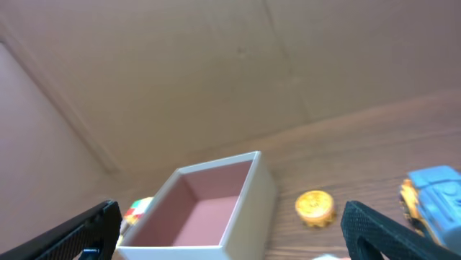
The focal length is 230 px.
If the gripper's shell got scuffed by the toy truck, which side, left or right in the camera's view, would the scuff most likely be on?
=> Right.
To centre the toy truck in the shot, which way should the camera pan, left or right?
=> Right.
